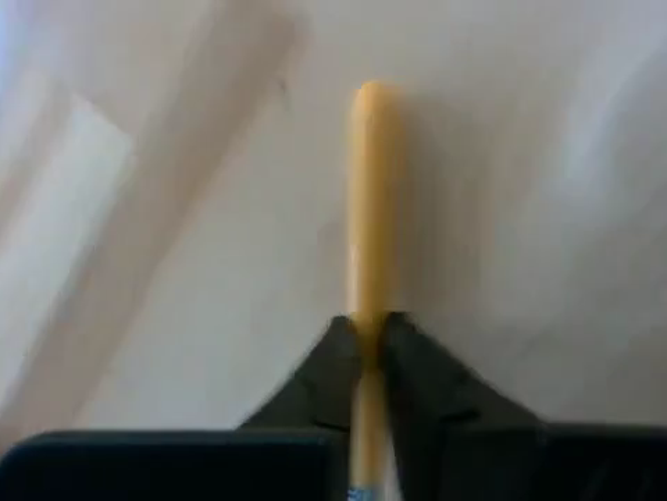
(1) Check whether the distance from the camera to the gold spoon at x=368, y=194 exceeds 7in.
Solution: no
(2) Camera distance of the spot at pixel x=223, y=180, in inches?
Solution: 4.6in
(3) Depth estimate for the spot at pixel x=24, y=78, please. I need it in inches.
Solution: 4.7in
